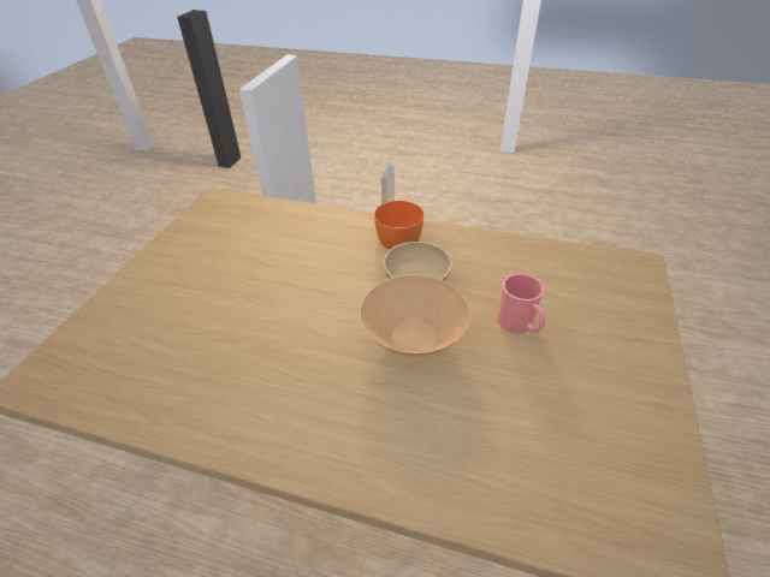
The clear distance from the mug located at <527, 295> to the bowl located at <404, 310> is 73 mm.
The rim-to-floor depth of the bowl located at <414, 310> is 73 mm.
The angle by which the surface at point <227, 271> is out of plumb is 90 deg.
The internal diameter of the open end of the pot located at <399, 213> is 116 mm.
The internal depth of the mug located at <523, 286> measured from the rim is 91 mm.
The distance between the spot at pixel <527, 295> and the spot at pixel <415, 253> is 280 mm.
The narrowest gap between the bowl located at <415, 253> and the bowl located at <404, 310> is 25 mm.
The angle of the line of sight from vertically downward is 48 deg.
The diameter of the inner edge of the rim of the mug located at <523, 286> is 69 mm.
